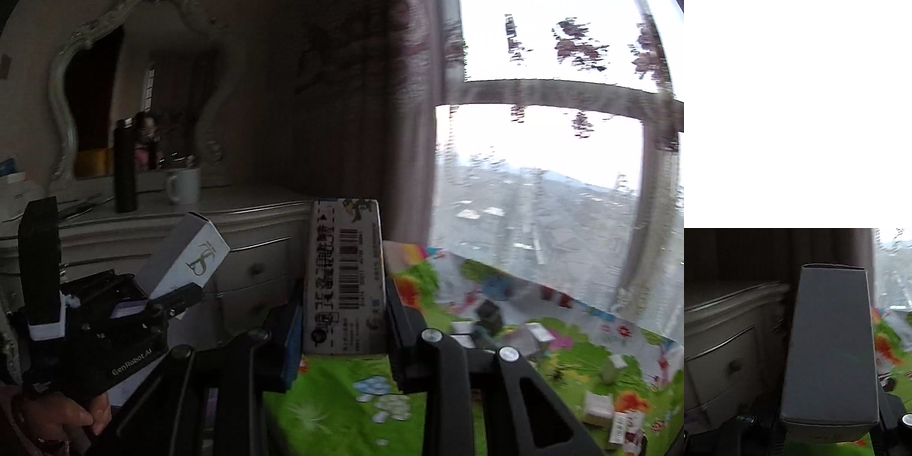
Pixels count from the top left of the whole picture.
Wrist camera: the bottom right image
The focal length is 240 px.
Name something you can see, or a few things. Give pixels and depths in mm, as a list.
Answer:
- plain grey carton (831,350): 92 mm

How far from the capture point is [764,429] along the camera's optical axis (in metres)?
0.081

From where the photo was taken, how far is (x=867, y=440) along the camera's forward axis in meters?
0.332

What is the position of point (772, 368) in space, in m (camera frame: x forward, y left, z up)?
(0.673, 0.074, -0.075)

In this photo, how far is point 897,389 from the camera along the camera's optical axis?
461 mm

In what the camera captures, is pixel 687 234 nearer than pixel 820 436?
No

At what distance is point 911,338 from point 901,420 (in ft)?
2.174

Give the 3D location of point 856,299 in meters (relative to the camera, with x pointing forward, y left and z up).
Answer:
(0.104, -0.026, 0.019)

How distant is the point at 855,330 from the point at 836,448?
265 mm

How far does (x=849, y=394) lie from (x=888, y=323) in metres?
0.675

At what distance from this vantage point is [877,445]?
77mm

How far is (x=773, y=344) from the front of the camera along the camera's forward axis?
0.657 metres

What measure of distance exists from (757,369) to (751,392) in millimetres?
64

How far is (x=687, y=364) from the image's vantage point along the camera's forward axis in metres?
0.444

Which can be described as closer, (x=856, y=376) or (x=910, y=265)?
(x=856, y=376)

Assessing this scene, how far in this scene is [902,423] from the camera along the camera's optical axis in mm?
73

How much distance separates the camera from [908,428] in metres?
0.071

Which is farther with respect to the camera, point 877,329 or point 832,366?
point 877,329
